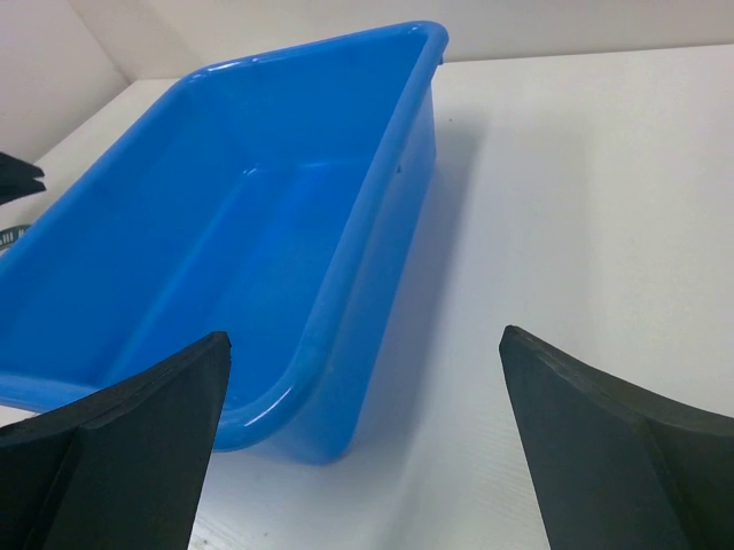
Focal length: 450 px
1. Which is more close to camera, the spot at pixel x=250, y=65 or the spot at pixel x=661, y=362? Reply in plain English.
Between the spot at pixel x=661, y=362 and the spot at pixel x=250, y=65, the nearer to the camera turns out to be the spot at pixel x=661, y=362.
2. At which pixel can you see the bin, and how far away, in m? If something is missing from the image, reply 'None'.
x=229, y=253, 0.448m
3. Looking at this photo, what's the depth of the spot at pixel x=240, y=281, in m? Reply in plain English.
The spot at pixel x=240, y=281 is at a depth of 0.417m.
